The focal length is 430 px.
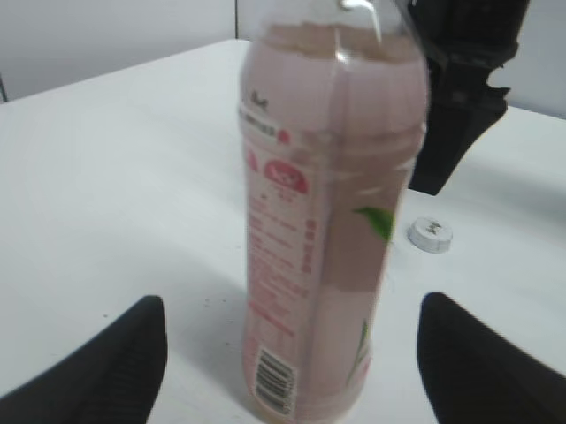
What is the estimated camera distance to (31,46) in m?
0.510

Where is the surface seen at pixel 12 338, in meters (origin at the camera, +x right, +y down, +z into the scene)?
(-0.146, 0.074, 0.233)

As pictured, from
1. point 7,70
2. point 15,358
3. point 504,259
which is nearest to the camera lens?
point 15,358

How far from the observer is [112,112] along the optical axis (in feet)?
1.479

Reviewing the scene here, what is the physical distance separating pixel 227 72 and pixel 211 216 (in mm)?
319

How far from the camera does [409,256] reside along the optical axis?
0.306m

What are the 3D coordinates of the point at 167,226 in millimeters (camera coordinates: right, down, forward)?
(-88, 20, 323)

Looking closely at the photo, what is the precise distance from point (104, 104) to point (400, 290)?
1.173 ft

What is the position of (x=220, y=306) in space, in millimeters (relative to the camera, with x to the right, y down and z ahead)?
(-40, 66, 270)

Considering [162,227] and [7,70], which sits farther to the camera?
[7,70]

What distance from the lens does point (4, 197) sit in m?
0.322

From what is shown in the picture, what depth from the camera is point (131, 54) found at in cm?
62.0

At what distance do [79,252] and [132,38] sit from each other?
42.3 cm

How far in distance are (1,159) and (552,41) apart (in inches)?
22.83

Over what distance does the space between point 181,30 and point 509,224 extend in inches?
21.55

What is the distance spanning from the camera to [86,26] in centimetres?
55.1

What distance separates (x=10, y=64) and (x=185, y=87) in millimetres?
196

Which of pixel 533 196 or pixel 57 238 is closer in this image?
pixel 57 238

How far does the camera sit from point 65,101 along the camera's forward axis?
455mm

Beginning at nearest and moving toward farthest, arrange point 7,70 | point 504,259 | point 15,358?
point 15,358
point 504,259
point 7,70

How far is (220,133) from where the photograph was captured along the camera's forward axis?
45.5cm

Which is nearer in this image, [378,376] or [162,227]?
[378,376]

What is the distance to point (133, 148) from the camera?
0.402m
